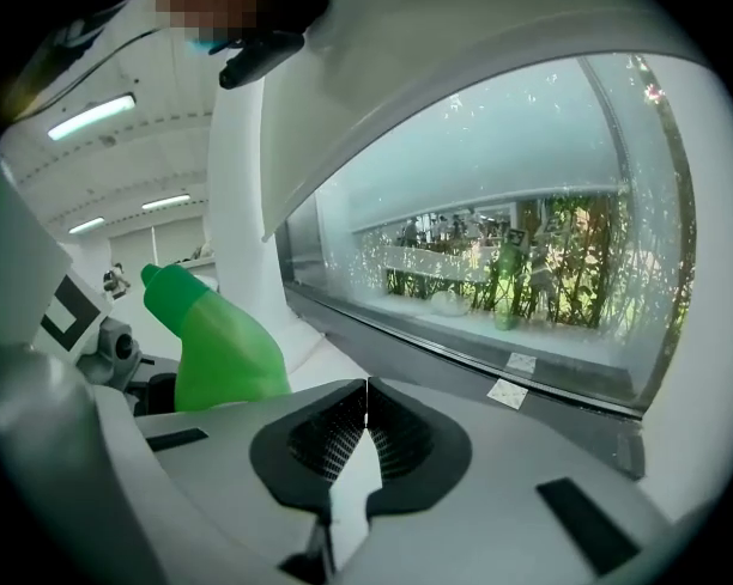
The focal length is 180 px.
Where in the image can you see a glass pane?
(518, 220)

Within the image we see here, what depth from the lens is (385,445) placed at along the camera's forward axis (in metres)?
0.08

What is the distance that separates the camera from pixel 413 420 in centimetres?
6.6

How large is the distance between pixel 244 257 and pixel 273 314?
234 millimetres

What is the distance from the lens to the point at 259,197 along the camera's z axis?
1.758 feet

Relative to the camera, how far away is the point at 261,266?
23.34 inches

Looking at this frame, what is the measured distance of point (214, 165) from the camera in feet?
1.39

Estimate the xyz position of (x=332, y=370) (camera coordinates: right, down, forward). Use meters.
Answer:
(-0.078, 0.179, 0.394)

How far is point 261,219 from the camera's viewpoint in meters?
0.56

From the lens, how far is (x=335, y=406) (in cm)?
7.7

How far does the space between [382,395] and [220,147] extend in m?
0.82

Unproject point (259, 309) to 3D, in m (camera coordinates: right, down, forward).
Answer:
(-0.397, 0.064, 0.612)

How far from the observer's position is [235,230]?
518 millimetres

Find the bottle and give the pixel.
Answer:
(220, 346)

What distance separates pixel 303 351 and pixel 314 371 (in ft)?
0.32
